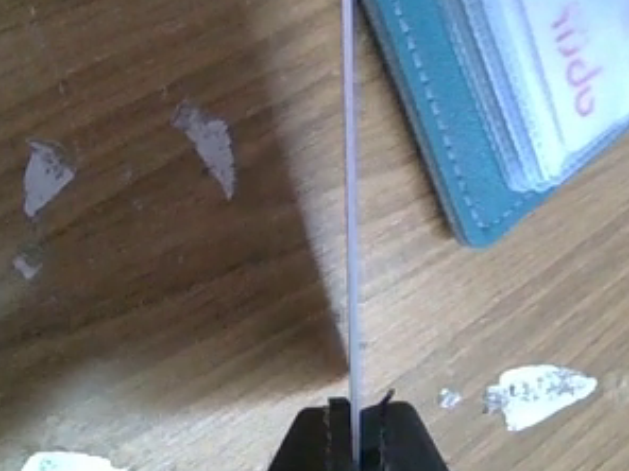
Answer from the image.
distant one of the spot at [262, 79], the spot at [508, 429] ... spot at [508, 429]
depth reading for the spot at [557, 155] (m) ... 0.14
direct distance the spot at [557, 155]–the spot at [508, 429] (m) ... 0.06
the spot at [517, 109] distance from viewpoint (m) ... 0.13
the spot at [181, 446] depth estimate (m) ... 0.13
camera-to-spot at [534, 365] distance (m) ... 0.17
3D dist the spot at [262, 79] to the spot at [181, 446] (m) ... 0.06
